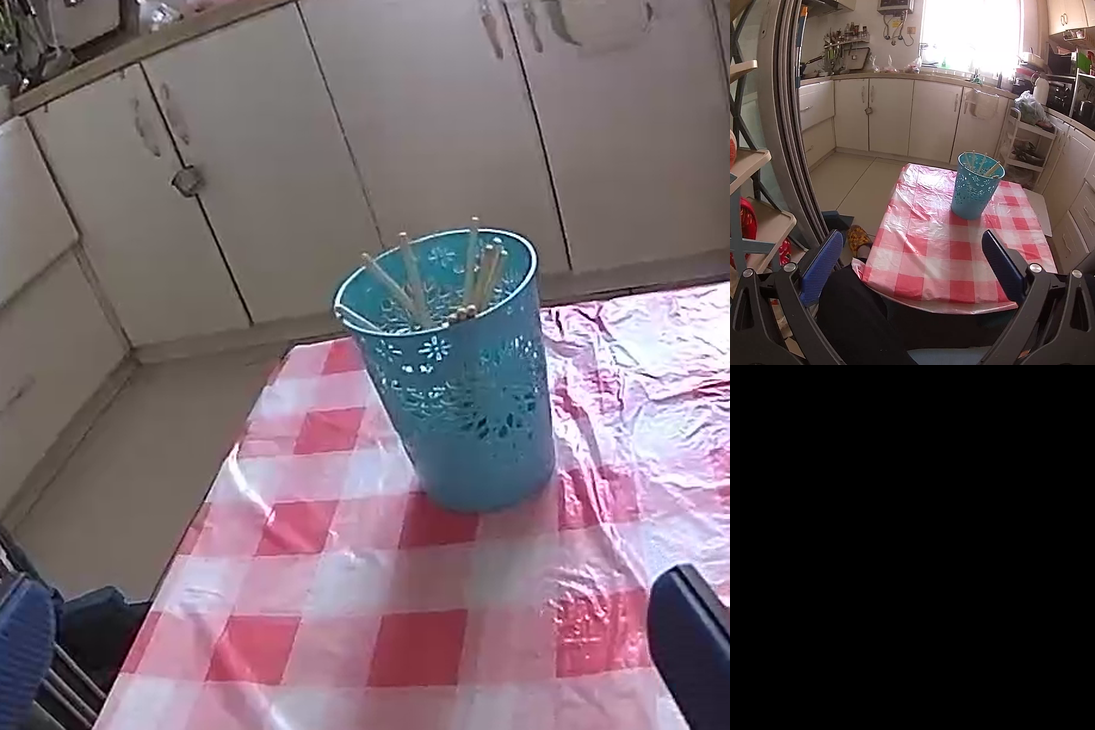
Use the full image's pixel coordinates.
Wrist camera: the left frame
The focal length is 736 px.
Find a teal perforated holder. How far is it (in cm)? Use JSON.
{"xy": [461, 377], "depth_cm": 42.1}
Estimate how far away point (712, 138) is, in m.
1.185
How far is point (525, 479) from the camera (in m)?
0.481
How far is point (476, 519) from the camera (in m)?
0.490
